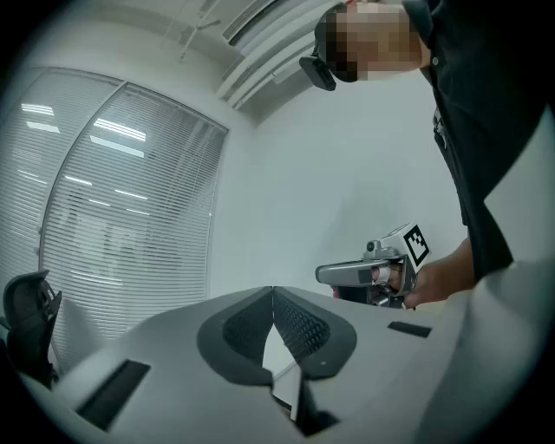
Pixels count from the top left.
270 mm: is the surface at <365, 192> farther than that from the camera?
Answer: yes
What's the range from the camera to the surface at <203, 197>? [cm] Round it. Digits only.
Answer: 80
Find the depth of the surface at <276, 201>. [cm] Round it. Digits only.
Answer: 80
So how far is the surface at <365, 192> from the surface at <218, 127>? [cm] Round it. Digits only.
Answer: 119
